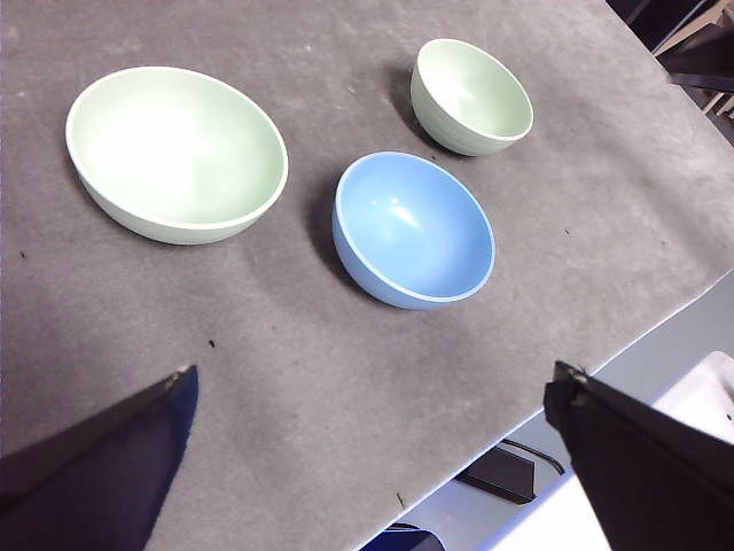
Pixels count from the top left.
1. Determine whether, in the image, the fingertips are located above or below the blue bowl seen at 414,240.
below
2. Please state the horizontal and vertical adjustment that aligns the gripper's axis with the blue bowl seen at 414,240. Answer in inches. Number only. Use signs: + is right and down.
1.3, 2.3
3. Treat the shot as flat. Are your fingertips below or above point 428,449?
above
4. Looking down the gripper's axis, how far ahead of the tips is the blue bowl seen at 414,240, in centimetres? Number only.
31.9
